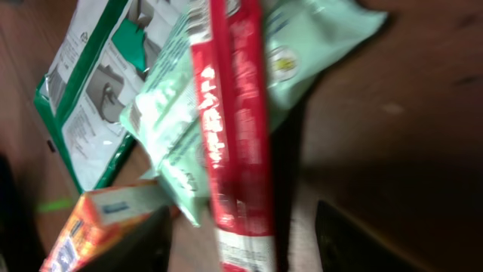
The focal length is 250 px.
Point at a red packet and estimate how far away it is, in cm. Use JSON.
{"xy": [225, 32], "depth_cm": 9.3}
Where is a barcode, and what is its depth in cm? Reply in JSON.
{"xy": [198, 30], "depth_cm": 9.7}
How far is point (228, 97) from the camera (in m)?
0.10
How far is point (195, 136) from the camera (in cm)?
11.6
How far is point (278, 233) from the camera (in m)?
0.12
